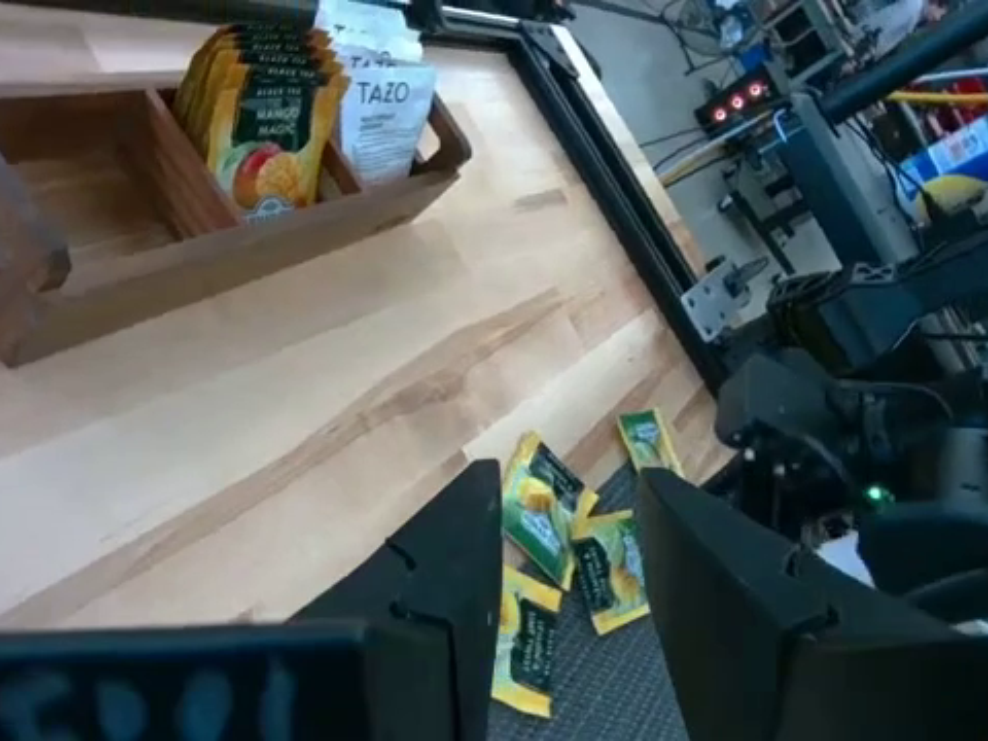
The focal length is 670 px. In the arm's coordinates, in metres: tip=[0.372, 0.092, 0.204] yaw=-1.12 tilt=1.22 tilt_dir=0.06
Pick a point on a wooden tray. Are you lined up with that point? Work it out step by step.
Wooden tray: pixel (71, 167)
Where the gripper would land if lowered vertically: (120, 705)
Offset right in the image ~ -0.095 m
Offset up in the image ~ 0.182 m
Image right, in the arm's axes = (cos(yaw), sin(yaw)) = (cos(-1.12), sin(-1.12)) = (0.436, -0.900)
Image up, in the arm's axes = (-sin(yaw), cos(yaw)) = (0.900, 0.436)
Move = offset right * image right + offset up * image up = -0.095 * (0.436, -0.900) + 0.182 * (0.900, 0.436) = (0.122, 0.165) m
New position = tip + move = (0.372, 0.092) + (0.122, 0.165) = (0.494, 0.257) m
Length of the move = sqrt(0.122**2 + 0.165**2) = 0.205 m
Lined up (within 0.02 m)? 0.205 >= 0.02, so no
